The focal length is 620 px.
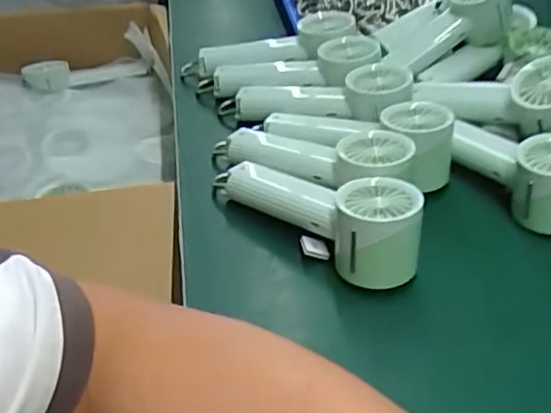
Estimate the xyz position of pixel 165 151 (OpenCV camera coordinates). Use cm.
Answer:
(-13.8, -7.0, 79.8)

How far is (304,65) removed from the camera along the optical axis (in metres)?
0.65

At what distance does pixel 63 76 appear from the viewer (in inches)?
36.91

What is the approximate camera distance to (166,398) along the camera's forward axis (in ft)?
0.94

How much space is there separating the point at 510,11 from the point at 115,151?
509mm

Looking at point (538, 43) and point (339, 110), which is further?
point (538, 43)

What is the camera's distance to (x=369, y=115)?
0.57 metres

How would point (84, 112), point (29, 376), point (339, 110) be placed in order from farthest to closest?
point (84, 112) → point (339, 110) → point (29, 376)

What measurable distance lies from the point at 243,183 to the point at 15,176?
1.319 feet

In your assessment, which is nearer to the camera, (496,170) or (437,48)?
(496,170)

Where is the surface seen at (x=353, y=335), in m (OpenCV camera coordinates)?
(0.059, 0.098, 0.464)

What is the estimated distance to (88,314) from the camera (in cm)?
32.1

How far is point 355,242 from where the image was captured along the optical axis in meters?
0.43

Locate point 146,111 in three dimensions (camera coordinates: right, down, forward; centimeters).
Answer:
(-18.1, -13.4, 89.8)

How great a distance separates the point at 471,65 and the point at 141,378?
553 millimetres

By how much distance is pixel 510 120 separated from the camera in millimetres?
576

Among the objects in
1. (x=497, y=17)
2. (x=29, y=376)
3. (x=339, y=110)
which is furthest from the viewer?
(x=497, y=17)

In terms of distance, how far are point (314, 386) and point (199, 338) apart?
0.07 meters

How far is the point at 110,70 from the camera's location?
96.9cm

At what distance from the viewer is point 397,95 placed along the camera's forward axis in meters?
0.56

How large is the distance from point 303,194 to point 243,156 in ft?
0.26

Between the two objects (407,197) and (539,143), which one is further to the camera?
(539,143)

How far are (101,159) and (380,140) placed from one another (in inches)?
17.25
